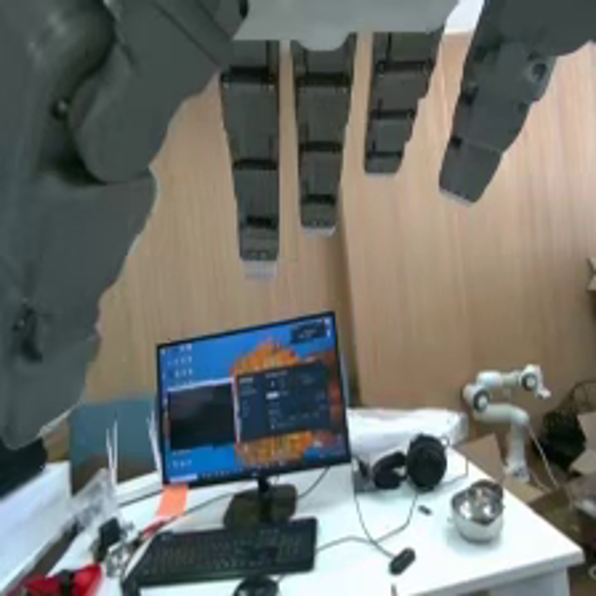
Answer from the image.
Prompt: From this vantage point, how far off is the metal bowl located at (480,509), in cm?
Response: Looks like 78.7 centimetres.

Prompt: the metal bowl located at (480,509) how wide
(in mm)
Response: About 99 millimetres.

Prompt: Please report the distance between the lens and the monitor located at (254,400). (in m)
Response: Approximately 1.050 metres.

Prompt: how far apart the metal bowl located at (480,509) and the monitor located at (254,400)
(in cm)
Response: Just about 60.1 centimetres.

